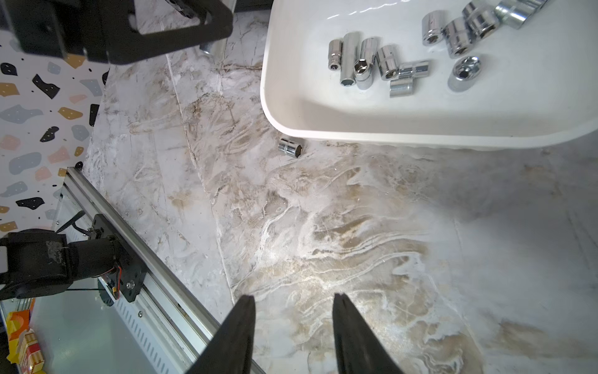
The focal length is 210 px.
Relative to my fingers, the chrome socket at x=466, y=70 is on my right.
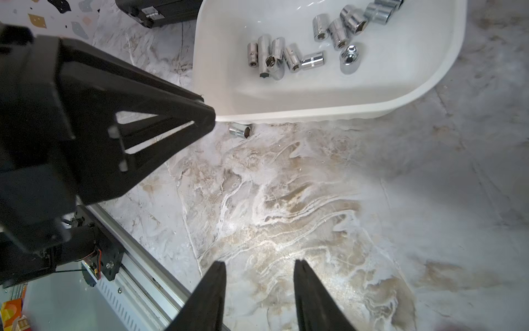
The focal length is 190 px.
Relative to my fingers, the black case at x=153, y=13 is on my left.
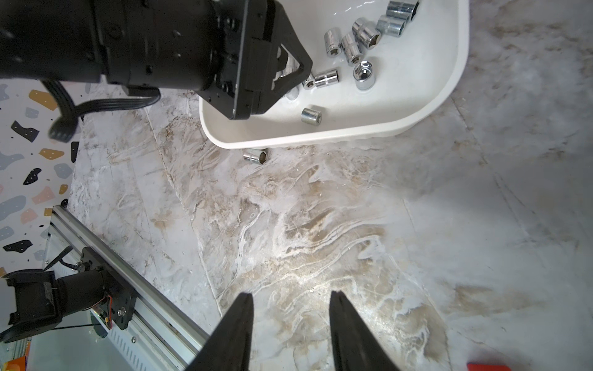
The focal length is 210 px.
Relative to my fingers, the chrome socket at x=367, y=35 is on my right.
